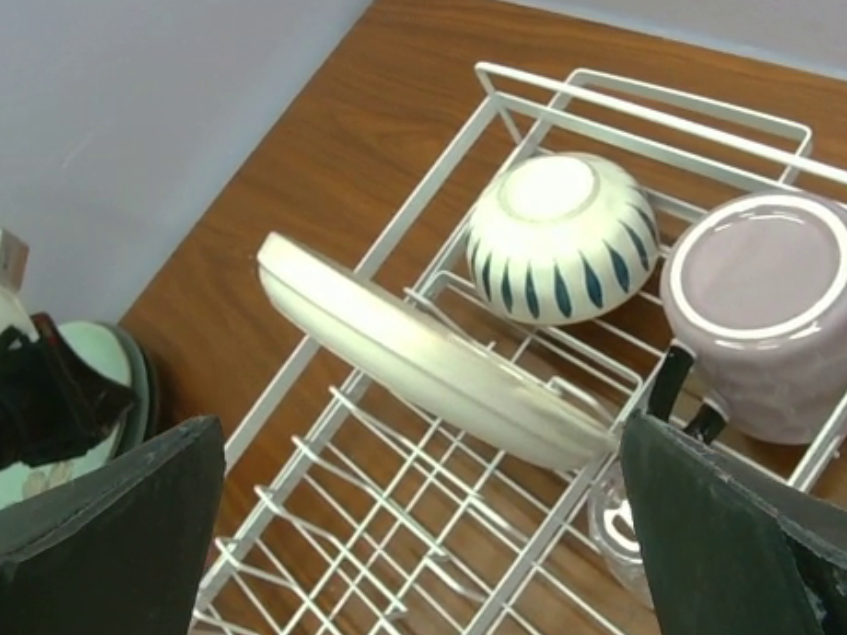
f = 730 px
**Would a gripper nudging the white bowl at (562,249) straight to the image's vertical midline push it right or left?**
left

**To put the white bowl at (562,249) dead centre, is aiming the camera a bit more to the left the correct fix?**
no

